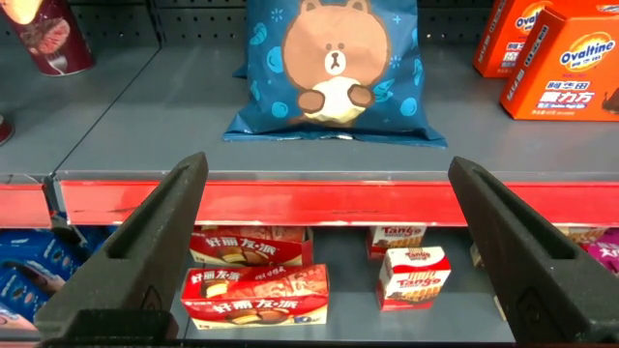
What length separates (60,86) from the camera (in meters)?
0.401

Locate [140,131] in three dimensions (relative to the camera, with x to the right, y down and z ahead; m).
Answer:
(-0.174, -0.043, 0.326)

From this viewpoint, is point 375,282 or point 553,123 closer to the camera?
point 553,123

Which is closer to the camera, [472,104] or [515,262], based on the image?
[515,262]

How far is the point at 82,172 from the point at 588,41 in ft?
1.525

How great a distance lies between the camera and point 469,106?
1.182 feet

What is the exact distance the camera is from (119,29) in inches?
18.59

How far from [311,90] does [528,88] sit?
0.222 m

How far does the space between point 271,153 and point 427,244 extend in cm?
52.3

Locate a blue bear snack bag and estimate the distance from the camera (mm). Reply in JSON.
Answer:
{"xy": [335, 68], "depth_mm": 263}

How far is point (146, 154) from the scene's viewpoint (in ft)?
0.983

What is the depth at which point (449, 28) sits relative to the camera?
1.550ft

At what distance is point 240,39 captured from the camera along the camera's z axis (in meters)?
0.480

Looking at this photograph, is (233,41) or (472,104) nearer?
(472,104)

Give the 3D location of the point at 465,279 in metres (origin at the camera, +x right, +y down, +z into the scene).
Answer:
(0.320, 0.219, 0.643)

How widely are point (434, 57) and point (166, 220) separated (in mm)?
463

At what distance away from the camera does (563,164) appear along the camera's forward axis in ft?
0.938

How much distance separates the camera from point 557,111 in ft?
1.072
